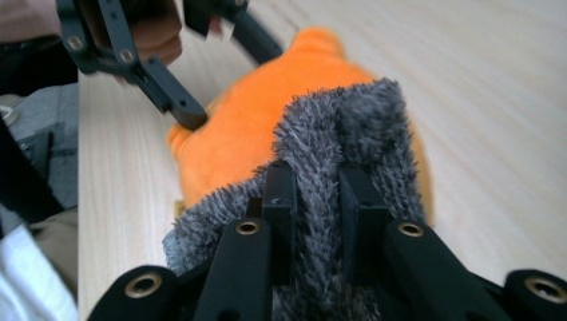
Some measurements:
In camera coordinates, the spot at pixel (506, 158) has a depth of 220 millimetres.
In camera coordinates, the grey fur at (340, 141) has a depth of 88 millimetres.
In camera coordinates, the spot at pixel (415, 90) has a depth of 275 millimetres.
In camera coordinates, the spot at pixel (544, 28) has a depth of 311 millimetres.
